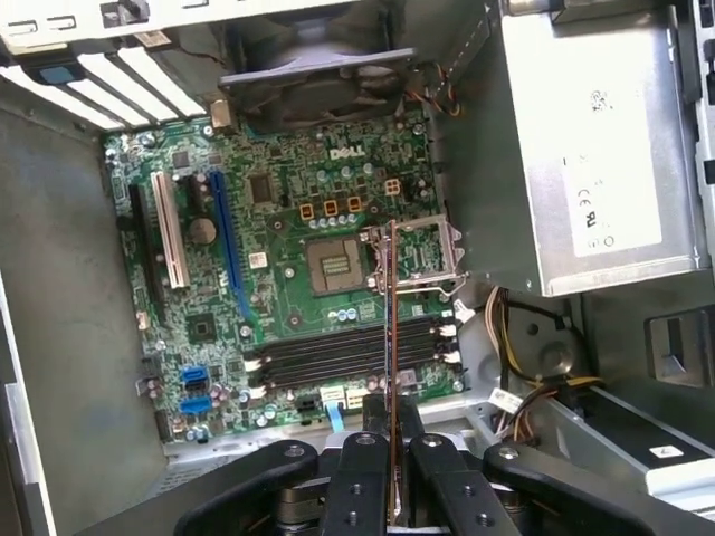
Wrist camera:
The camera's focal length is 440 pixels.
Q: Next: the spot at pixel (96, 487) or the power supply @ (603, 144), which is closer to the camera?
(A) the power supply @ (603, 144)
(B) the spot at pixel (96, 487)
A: (A) the power supply @ (603, 144)
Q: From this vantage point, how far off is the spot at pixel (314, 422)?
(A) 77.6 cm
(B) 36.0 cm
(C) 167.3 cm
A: (B) 36.0 cm
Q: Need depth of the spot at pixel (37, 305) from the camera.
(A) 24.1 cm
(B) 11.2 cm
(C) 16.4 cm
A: (A) 24.1 cm
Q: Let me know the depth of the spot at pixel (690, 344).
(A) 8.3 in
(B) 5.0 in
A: (A) 8.3 in
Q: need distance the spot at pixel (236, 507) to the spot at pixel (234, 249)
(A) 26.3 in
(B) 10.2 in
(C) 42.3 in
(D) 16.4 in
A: (B) 10.2 in
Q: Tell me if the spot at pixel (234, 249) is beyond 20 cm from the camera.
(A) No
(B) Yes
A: (B) Yes
